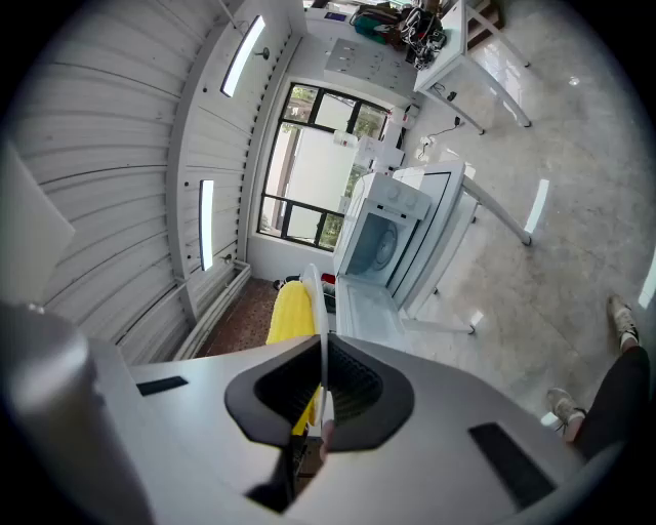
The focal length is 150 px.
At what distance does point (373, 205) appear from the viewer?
0.551 metres

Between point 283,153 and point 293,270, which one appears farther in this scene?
point 293,270

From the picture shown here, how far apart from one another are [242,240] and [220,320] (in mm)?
1825

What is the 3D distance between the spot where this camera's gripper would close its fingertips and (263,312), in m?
3.392

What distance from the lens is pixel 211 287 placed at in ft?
8.819

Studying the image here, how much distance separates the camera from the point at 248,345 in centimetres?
230.6

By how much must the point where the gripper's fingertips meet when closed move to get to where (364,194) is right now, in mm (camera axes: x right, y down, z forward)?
(145, -304, 445)

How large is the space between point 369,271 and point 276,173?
10.933 ft

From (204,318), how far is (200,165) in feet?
7.441

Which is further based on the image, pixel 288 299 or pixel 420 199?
pixel 420 199

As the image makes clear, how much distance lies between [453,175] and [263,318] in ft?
11.125

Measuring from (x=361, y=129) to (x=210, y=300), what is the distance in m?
4.803

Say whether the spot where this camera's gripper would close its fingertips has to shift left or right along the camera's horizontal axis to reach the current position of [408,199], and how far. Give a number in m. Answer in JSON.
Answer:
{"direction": "right", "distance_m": 0.295}

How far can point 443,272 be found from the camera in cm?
63.0

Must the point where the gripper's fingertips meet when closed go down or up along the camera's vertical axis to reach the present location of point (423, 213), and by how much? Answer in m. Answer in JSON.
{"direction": "up", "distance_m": 0.231}

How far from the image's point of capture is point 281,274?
389.2cm

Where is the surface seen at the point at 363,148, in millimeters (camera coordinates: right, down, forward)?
(621, -1974, 2334)

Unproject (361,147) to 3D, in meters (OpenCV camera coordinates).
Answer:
(0.585, -1.991, 2.330)

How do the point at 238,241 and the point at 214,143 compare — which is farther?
the point at 238,241

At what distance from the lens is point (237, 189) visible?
2.693 m

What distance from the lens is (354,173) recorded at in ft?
10.220

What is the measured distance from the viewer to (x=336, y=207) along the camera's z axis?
3454mm

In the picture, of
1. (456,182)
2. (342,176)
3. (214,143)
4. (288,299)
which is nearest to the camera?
(288,299)

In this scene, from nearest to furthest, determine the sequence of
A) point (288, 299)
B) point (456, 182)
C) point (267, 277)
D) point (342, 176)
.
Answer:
point (288, 299), point (456, 182), point (342, 176), point (267, 277)

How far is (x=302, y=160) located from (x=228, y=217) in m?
1.967

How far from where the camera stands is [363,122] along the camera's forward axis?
8.674ft

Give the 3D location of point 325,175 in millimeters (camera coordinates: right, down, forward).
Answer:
(-55, -1851, 3131)
